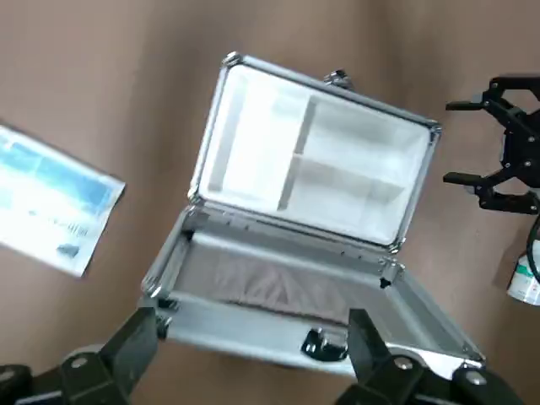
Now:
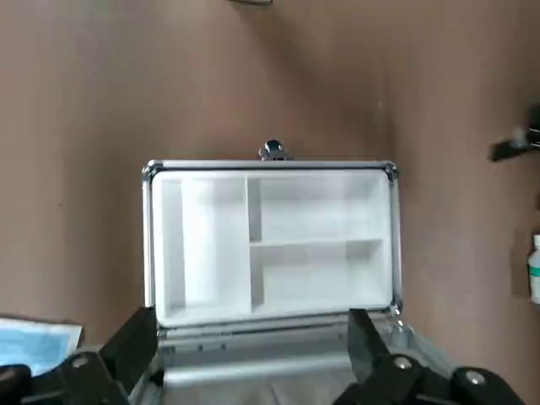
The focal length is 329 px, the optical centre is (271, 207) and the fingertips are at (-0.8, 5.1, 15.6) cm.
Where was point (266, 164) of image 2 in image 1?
[329, 87]
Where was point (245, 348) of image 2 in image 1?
[263, 235]
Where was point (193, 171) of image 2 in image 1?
[267, 74]
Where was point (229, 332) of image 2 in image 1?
[254, 219]
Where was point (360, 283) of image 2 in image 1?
[372, 220]
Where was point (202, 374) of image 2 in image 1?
[226, 243]
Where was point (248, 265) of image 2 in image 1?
[285, 171]
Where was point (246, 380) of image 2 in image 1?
[259, 257]
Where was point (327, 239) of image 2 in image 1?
[358, 171]
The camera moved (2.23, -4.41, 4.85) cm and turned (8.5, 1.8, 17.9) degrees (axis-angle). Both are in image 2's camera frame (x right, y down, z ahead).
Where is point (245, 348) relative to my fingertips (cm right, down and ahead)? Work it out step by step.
Match in image 1: (263, 235)
Lens distortion: small
Without the rotation = (263, 235) rotated by (-8.5, -1.8, -17.9) degrees = (269, 287)
Shift in y = 287 - 348 = -61 px
Pixels from centre = 287 - 207 = 80 px
Depth = (focal length × move down - pixels from centre × move ahead) / shift = (329 × (-4.41) - 80 × 4.85) / (-61) = (-1450.89 - 388) / (-61) = -1838.89 / (-61) = 30.1 cm
Right of the camera ≈ -2.4 cm
Down from the camera ≈ 13.1 cm
Offset = (right, down, depth) - fingertips = (-2.4, 13.1, 30.1) - (-0.8, 5.1, 15.6) = (-1.6, 8.0, 14.5) cm
If I closed now, would that point be between the fingertips? no
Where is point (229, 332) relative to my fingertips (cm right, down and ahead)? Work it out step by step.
Match in image 1: (254, 219)
Lens distortion: small
Without the rotation = (254, 219) rotated by (-8.5, -1.8, -17.9) degrees = (256, 274)
Shift in y = 274 - 332 = -58 px
Pixels from centre = 274 - 207 = 67 px
Depth = (focal length × move down - pixels from centre × move ahead) / shift = (329 × (-4.41) - 67 × 4.85) / (-58) = (-1450.89 - 324.95) / (-58) = -1775.84 / (-58) = 30.6 cm
Right of the camera = (x - centre x) × depth / focal length = (229 - 271) × 30.6 / 329 = -3.9 cm
Down from the camera = (y - centre y) × depth / focal length = (332 - 207) × 30.6 / 329 = 11.6 cm
Offset = (right, down, depth) - fingertips = (-3.9, 11.6, 30.6) - (-0.8, 5.1, 15.6) = (-3.1, 6.5, 15.0) cm
If I closed now, would that point be between the fingertips? no
